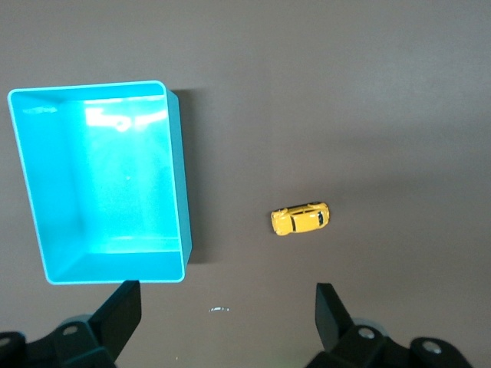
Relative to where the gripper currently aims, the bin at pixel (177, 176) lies 10 cm to the left and 5 cm up.
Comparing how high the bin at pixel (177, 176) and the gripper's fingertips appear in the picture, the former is higher.
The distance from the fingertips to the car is 38 cm.
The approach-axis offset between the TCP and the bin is 32 cm.
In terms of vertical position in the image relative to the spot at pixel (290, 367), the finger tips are further up.
